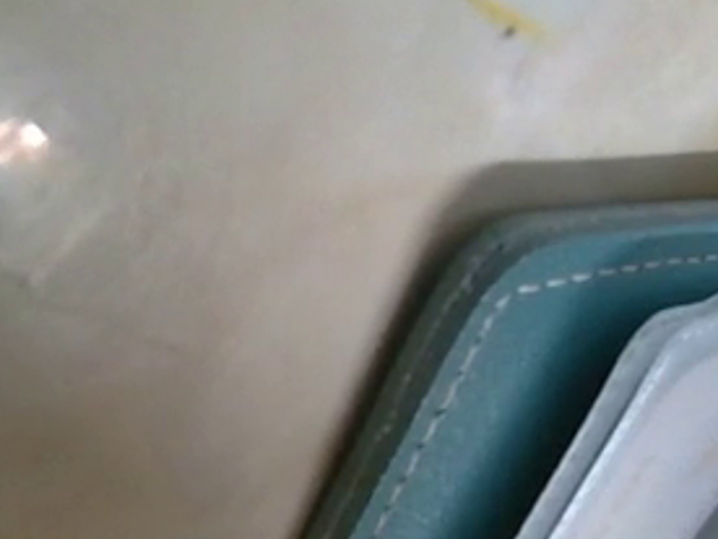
Is the spot at pixel (438, 363) nearer than 4 inches to the camera or not?
Answer: yep
What's the distance to the spot at pixel (503, 170) from the camera position, in inches? A rough figure will do. Tell me briefly.
Answer: About 2 inches from the camera.
what is distance of the card holder located at (420, 475) to the camera
Use inches. A rough figure will do. Tell me briefly.
Answer: 3 inches from the camera.
Let me know the depth of the spot at pixel (336, 331). Use inches. A rough figure will do. Tell me briefly.
Answer: It's 2 inches away.
